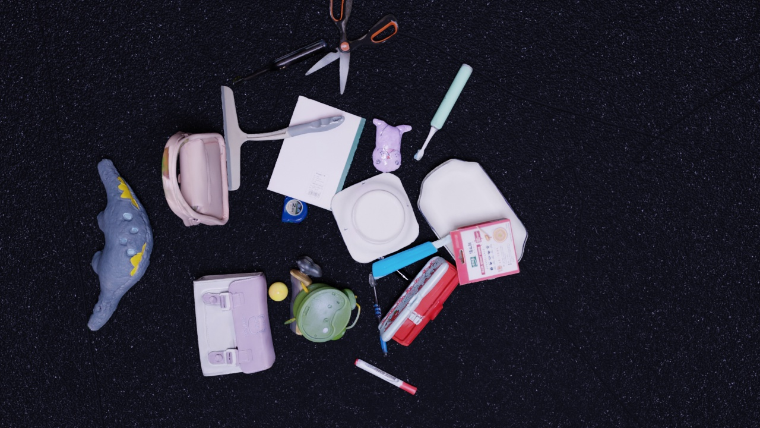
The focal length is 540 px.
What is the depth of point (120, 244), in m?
1.075
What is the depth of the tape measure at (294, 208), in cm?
115.1
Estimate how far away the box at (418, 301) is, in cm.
111.4
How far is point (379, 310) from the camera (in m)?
1.163
